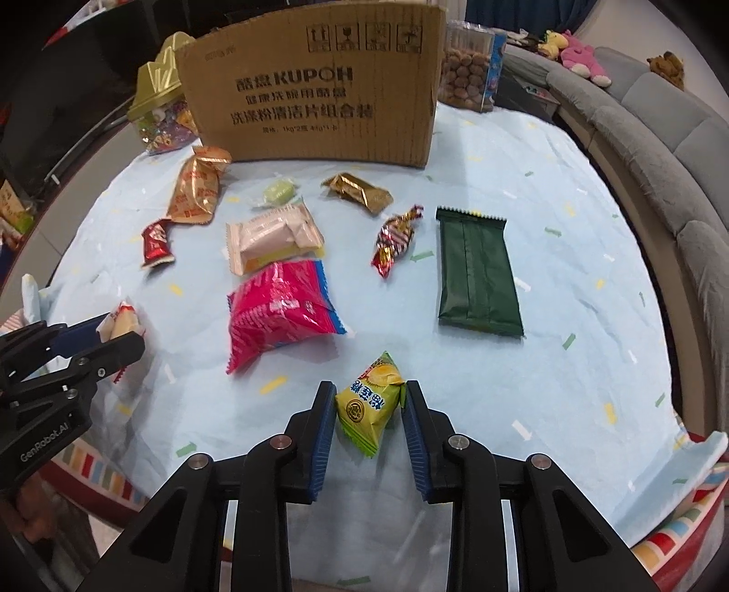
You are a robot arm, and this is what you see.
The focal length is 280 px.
**What is the depth value of point [486, 100], in mm? Reply in plain English.**
It's about 290 millimeters away.

**What is the depth value of point [274, 300], in mm? Reply in plain English.**
It's about 125 millimeters away.

**What is the depth value of point [423, 98], in mm? Reply in plain English.**
It's about 161 millimeters away.

**What is the depth value of the yellow-green snack packet at pixel [367, 408], in mm? Reply in plain English.**
It's about 102 millimeters away.

**What is the depth value of point [309, 351], in mm? Reply in plain English.**
It's about 148 millimeters away.

